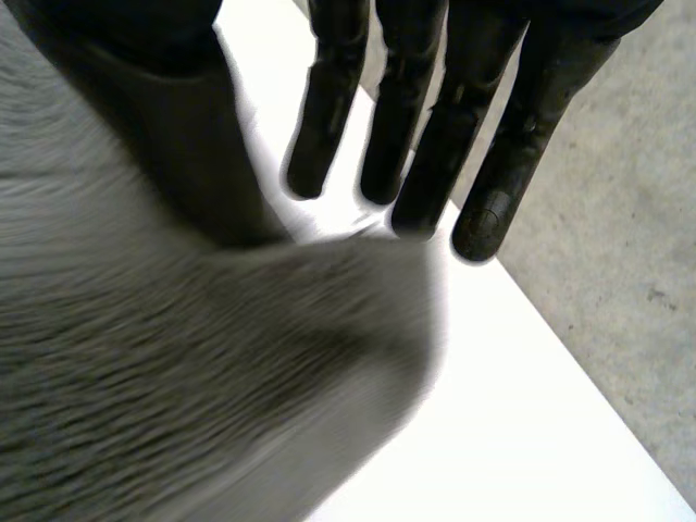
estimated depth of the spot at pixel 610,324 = 458 millimeters.
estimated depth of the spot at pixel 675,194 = 416 millimeters.
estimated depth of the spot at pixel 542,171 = 477 millimeters.
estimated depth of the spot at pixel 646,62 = 416 millimeters.
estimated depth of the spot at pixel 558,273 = 480 millimeters.
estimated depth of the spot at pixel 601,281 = 458 millimeters.
